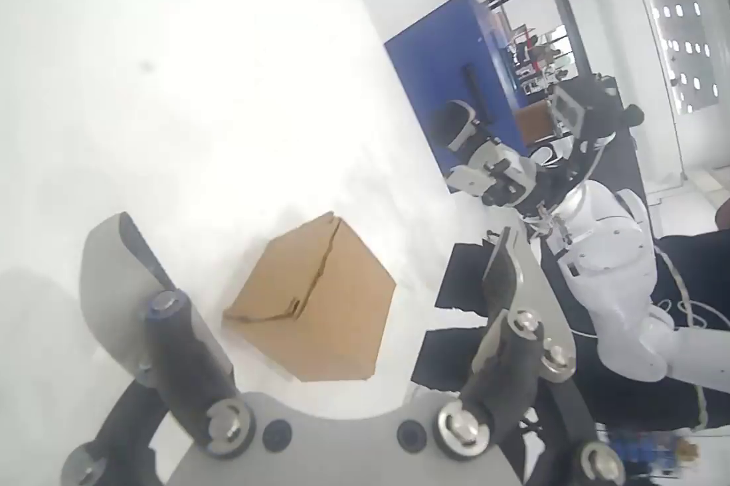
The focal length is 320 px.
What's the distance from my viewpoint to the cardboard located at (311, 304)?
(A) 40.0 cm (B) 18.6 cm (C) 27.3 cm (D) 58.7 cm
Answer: (B) 18.6 cm
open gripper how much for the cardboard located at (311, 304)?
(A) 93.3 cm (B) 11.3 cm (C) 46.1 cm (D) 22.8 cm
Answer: (B) 11.3 cm
